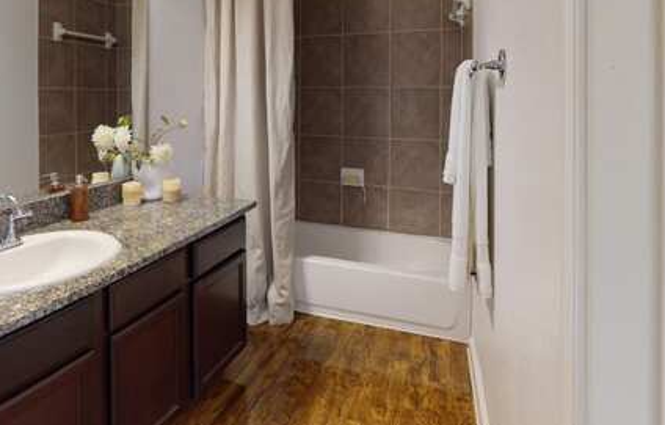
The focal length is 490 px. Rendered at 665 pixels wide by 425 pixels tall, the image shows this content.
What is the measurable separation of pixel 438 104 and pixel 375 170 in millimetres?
585

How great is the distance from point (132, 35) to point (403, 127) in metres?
1.83

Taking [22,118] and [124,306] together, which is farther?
[22,118]

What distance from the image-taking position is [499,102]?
1.60 meters

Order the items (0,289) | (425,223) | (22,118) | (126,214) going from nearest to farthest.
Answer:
(0,289), (22,118), (126,214), (425,223)

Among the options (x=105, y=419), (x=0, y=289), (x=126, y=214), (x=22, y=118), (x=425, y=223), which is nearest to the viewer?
(x=0, y=289)

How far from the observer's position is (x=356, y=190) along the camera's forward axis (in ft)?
11.5

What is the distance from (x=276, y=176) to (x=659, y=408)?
243 cm

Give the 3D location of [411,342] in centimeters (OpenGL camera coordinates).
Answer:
(42, -71, -275)

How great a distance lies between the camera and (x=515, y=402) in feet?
4.25

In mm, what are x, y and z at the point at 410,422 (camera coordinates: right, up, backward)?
(299, -840, -2022)

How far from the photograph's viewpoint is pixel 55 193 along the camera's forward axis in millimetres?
1838

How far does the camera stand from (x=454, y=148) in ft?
6.35

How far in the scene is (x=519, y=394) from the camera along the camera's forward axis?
1.23 meters

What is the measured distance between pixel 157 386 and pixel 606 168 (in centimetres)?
155

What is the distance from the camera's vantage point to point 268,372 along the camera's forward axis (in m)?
2.35

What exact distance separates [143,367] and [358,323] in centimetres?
160

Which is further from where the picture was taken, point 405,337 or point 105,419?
point 405,337

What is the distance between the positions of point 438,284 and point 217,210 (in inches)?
51.1

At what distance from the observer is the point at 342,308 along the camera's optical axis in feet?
9.70

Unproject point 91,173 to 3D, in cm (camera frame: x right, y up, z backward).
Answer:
(-107, 17, -206)

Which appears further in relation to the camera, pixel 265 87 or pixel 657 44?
pixel 265 87

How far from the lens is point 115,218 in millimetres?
1938
